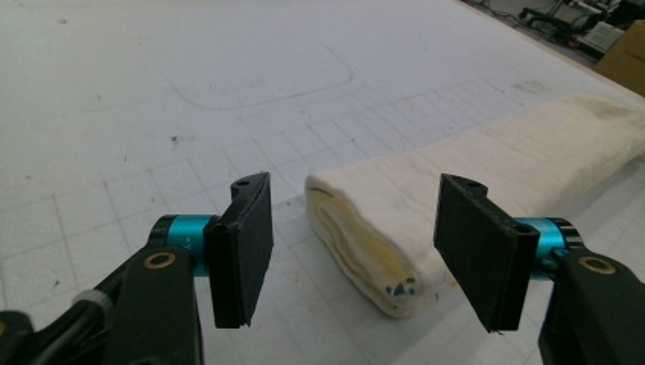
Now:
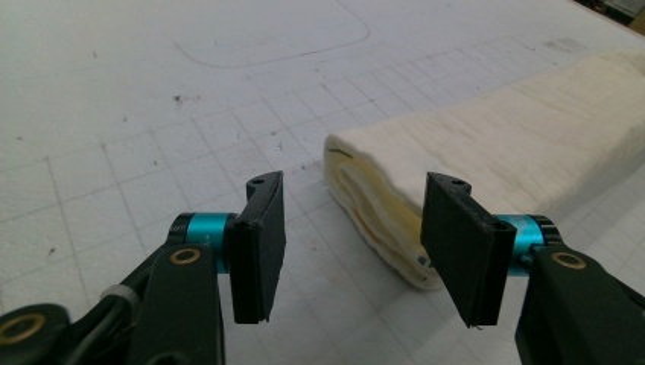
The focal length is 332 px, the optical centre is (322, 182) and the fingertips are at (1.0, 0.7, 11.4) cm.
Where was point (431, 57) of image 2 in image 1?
[408, 98]
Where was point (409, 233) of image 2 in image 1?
[378, 265]
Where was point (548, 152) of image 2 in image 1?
[505, 191]
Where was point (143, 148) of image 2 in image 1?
[142, 186]
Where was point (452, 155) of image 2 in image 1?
[419, 192]
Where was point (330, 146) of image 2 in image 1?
[310, 185]
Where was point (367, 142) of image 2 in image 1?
[342, 180]
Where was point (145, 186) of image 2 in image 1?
[143, 222]
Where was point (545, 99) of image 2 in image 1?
[506, 141]
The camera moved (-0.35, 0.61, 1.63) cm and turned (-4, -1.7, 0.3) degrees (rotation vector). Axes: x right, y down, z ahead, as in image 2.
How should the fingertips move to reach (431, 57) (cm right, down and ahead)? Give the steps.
Match in image 1: (408, 98)
Lens distortion: small
With the camera's turn undone = (408, 98) rotated by (4, 1.7, -0.3) degrees = (420, 72)
Parallax in y = 72 - 57 = 15 px
Pixels from centre = 72 - 182 = -110 px
Depth = (focal length · move down - pixels from centre · move ahead) / parallax = (332 · 0.61 - (-110) · 1.63) / 15 = (202.52 - (-179.3)) / 15 = 381.82 / 15 = 25.5 cm
Right of the camera = (x - centre x) · depth / focal length = (431 - 322) · 25.5 / 332 = 8.4 cm
Down from the camera = (y - centre y) · depth / focal length = (57 - 182) · 25.5 / 332 = -9.6 cm
From the fingertips = (right, down, depth) - fingertips = (8.4, -9.6, 25.5) - (1.0, 0.7, 11.4) = (7.4, -10.3, 14.1) cm
Is that point where the fingertips would close? no
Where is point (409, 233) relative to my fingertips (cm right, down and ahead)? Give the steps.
Match in image 1: (378, 265)
Lens distortion: small
With the camera's turn undone = (378, 265) rotated by (4, 1.7, -0.3) degrees = (388, 241)
Parallax in x = 388 - 409 = -21 px
Pixels from centre = 388 - 322 = 66 px
Depth = (focal length · move right - pixels from centre · move ahead) / parallax = (332 · (-0.35) - 66 · 1.63) / (-21) = (-116.2 - 107.58) / (-21) = -223.78 / (-21) = 10.7 cm
Right of the camera = (x - centre x) · depth / focal length = (409 - 322) · 10.7 / 332 = 2.8 cm
Down from the camera = (y - centre y) · depth / focal length = (233 - 182) · 10.7 / 332 = 1.6 cm
From the fingertips = (right, down, depth) - fingertips = (2.8, 1.6, 10.7) - (1.0, 0.7, 11.4) = (1.8, 0.9, -0.7) cm
Is that point where the fingertips would close? yes
